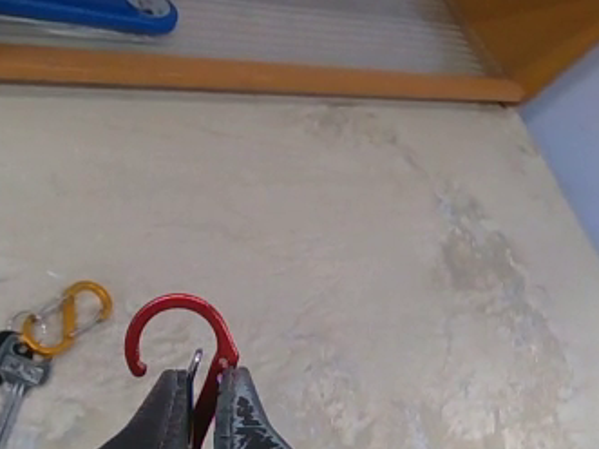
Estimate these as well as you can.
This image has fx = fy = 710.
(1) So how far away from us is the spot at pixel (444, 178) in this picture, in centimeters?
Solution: About 54.4 cm.
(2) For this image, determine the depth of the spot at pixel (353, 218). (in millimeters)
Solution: About 469 mm.
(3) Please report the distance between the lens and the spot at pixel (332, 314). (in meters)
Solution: About 0.417 m.
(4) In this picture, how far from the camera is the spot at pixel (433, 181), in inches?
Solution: About 21.0 in.
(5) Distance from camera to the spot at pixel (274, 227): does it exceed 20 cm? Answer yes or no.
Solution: Yes.
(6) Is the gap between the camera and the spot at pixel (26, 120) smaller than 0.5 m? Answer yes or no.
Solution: Yes.
